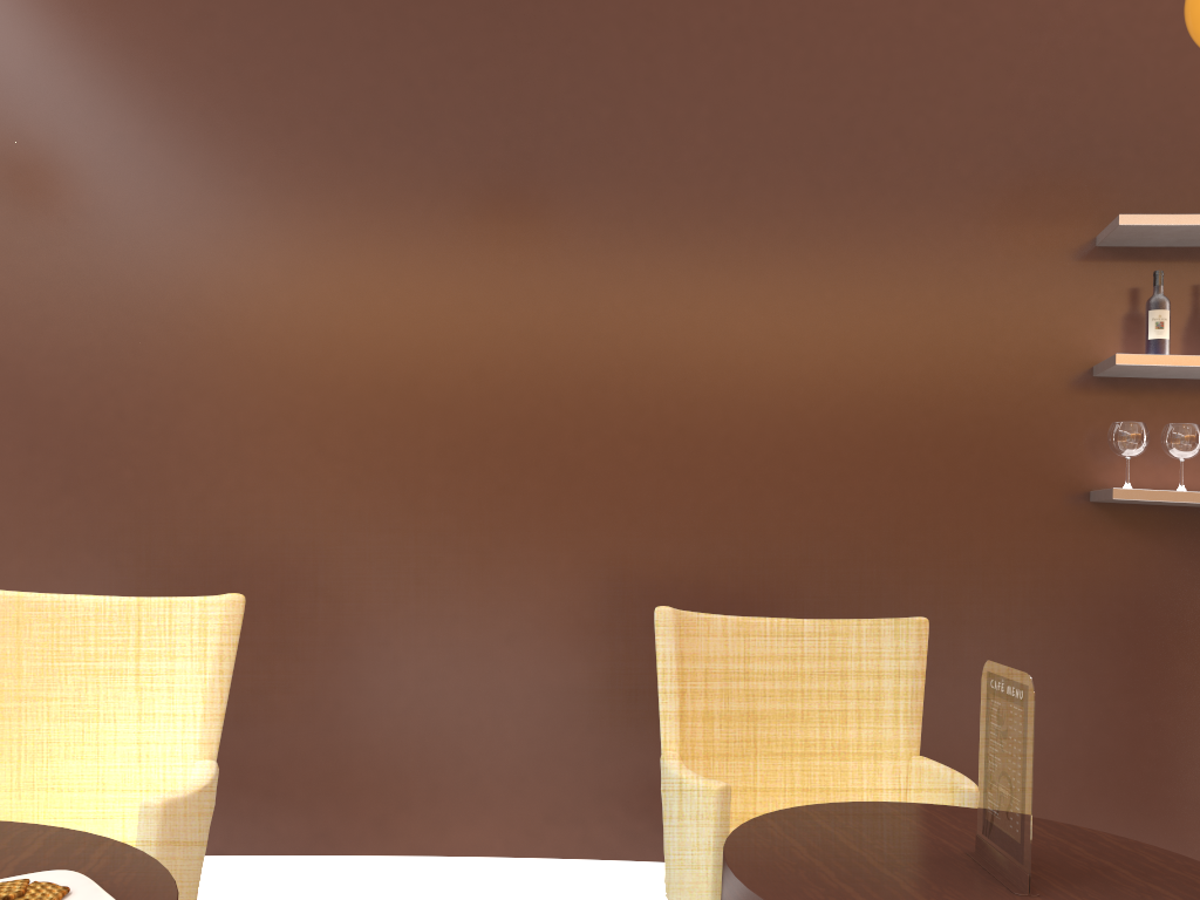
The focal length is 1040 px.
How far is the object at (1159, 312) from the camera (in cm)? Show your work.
Edges: (1157, 270), (1157, 354)
Actual span ≈ 27.2 cm
Span in the image = 354 - 270 = 84 px
Distance = focal length * actual span / span in the image = 1040 * 27.2 / 84 = 336.8 cm
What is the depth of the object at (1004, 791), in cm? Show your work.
Edges: (1008, 666), (1002, 882)
Actual span ≈ 35.6 cm
Span in the image = sqrt((1008 - 1002)^2 + (882 - 666)^2) = 216 px
Distance = focal length * actual span / span in the image = 1040 * 35.6 / 216 = 171.4 cm
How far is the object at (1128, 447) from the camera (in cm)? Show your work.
Edges: (1128, 420), (1128, 489)
Actual span ≈ 21.9 cm
Span in the image = 489 - 420 = 69 px
Distance = focal length * actual span / span in the image = 1040 * 21.9 / 69 = 330.1 cm
